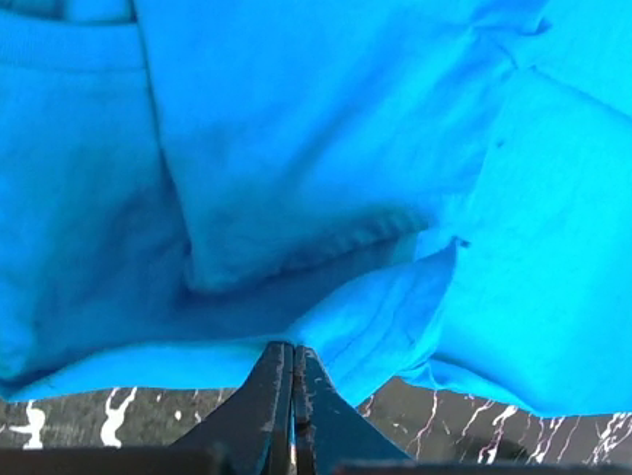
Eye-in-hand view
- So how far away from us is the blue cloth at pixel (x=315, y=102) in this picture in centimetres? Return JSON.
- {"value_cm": 24.3}
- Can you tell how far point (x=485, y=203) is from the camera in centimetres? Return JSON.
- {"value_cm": 32.5}
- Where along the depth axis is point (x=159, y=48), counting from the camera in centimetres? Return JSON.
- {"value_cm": 20.6}
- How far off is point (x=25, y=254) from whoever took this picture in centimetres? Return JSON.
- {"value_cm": 20.4}
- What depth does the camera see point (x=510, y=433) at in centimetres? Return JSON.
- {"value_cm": 41.8}
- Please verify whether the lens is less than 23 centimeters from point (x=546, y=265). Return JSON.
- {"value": false}
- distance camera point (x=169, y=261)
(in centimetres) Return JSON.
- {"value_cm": 23.6}
